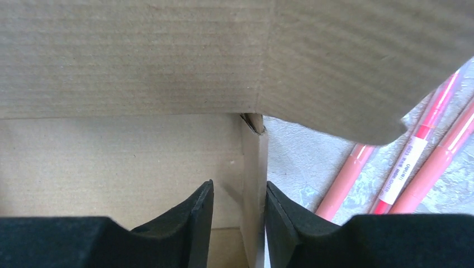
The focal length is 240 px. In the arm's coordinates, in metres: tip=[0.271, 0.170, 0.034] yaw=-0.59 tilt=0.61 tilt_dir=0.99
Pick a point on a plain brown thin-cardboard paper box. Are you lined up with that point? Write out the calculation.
Plain brown thin-cardboard paper box: pixel (133, 75)
Where the gripper would land if lowered straight down: (239, 166)
Offset right in the picture ≈ -0.031 m
Offset up in the picture ≈ 0.060 m
Picture right, in the arm's axes = (cos(yaw), sin(yaw)) = (cos(-0.59), sin(-0.59)) = (0.831, -0.556)
Picture up, in the arm's axes = (-sin(yaw), cos(yaw)) = (0.556, 0.831)
Move = offset right × picture right + offset up × picture up = -0.031 × (0.831, -0.556) + 0.060 × (0.556, 0.831) = (0.008, 0.067) m
Goal = tip + move = (0.271, 0.170) + (0.008, 0.067) = (0.279, 0.237) m
Length of the move = √(0.008² + 0.067²) = 0.067 m
Lined up (within 0.02 m)? 0.067 ≥ 0.02, so no
